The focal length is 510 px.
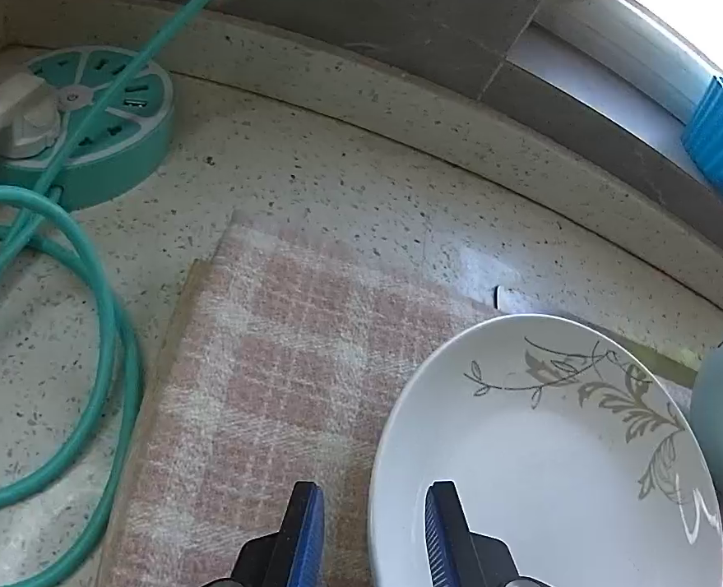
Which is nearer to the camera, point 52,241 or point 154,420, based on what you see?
point 154,420

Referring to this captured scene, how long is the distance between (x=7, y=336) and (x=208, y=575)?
136 millimetres

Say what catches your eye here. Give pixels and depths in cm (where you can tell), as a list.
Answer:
- coiled teal cable (0, 385)
- pink checked cloth (254, 395): 17.0 cm
- speckled counter (370, 181): 30.5 cm
- teal power hub (89, 122): 19.9 cm

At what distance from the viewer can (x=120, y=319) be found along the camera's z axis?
198mm

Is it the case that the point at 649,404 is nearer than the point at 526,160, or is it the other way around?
the point at 649,404

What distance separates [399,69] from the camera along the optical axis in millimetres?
305

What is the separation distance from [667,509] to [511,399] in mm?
101

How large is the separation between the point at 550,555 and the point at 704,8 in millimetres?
474

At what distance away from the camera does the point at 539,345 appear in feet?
0.679

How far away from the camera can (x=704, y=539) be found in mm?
175

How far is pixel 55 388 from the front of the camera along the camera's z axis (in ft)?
0.578

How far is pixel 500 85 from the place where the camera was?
0.995 ft

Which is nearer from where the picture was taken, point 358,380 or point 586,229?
point 358,380

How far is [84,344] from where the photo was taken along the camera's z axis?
19.0cm

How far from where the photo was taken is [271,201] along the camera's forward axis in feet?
0.884

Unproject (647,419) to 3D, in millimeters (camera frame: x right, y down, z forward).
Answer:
(138, 57, 210)

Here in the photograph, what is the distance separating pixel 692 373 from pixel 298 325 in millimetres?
307

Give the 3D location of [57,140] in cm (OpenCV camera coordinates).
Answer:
(-14.6, -7.9, 20.7)
